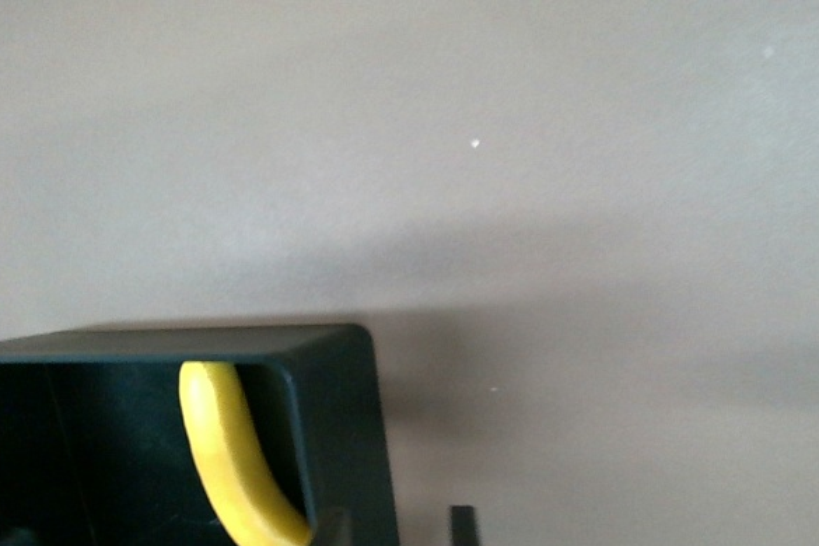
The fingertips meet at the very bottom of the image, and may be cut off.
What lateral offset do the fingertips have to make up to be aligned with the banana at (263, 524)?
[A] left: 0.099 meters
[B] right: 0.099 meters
[A] left: 0.099 meters
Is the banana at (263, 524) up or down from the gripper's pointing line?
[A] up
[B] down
[B] down
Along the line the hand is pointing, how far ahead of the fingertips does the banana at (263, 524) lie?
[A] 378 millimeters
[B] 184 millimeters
[B] 184 millimeters
